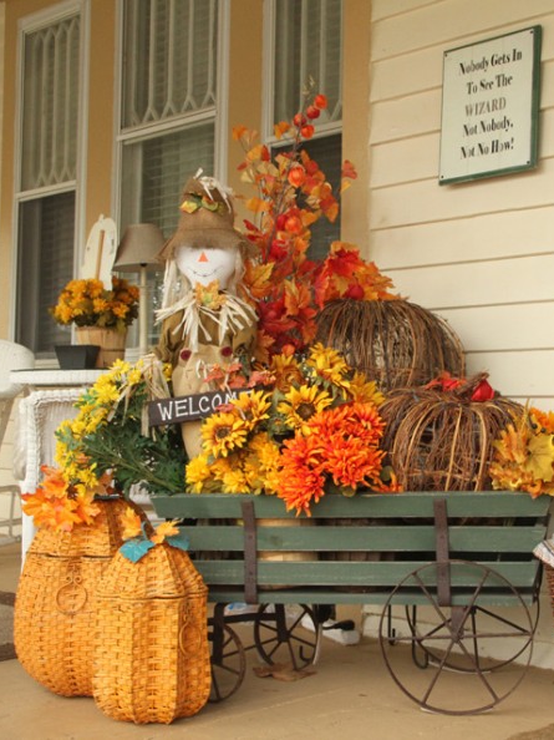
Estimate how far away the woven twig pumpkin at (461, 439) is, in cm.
285.1
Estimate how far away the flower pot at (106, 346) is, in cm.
452.0
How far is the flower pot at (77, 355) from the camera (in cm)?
439.5
